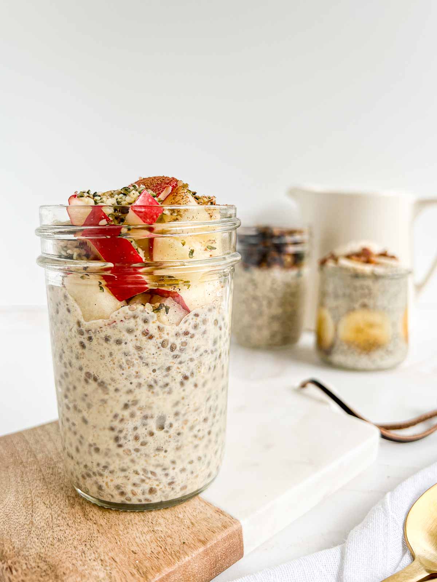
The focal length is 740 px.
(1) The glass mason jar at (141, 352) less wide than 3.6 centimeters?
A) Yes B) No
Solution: B)
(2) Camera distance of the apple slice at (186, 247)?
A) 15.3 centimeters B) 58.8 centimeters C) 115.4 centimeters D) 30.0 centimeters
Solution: D)
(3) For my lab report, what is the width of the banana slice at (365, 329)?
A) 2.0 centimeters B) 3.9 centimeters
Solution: B)
